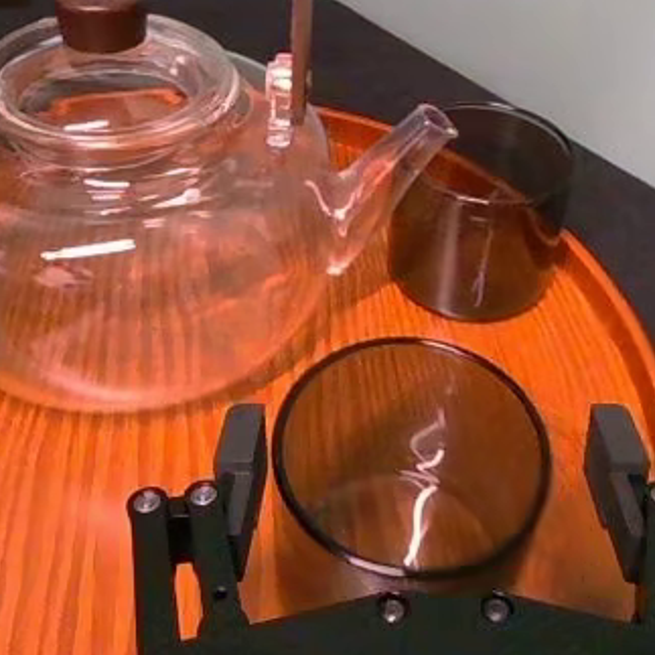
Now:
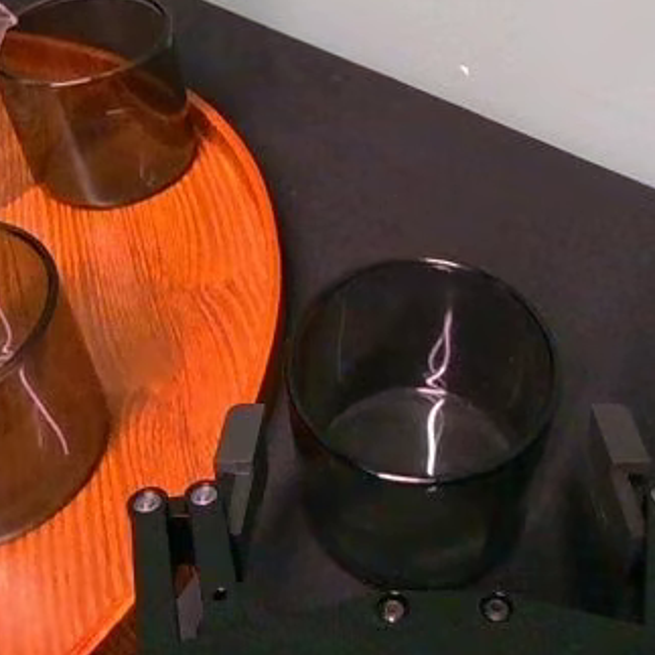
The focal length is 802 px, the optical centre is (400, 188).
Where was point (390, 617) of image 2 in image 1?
on the gripper
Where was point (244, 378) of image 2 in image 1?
hidden
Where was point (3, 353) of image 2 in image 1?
[405, 469]
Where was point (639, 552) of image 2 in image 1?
on the gripper
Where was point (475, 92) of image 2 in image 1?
out of view
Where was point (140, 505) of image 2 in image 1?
on the gripper
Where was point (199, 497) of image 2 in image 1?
on the gripper
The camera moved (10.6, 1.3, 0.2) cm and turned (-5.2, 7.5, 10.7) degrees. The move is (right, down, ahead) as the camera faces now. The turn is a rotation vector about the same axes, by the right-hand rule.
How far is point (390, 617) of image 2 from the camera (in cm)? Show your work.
Same point in image 1: it moves with the camera, so can't triangulate
Depth by eye: about 12.2 cm
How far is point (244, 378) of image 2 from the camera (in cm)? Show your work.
Same point in image 1: hidden, so can't triangulate
Depth by eye: about 25.2 cm
